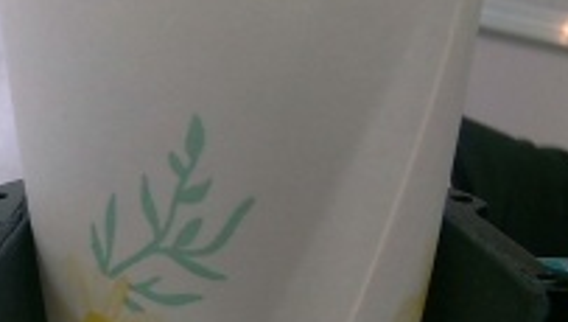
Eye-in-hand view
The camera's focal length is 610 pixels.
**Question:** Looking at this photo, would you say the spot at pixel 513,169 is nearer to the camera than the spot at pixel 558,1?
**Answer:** Yes

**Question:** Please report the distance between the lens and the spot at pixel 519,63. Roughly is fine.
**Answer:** Around 1.15 m

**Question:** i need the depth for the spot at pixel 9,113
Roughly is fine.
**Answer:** Around 0.18 m

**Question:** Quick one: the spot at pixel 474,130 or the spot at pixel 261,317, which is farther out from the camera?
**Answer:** The spot at pixel 474,130

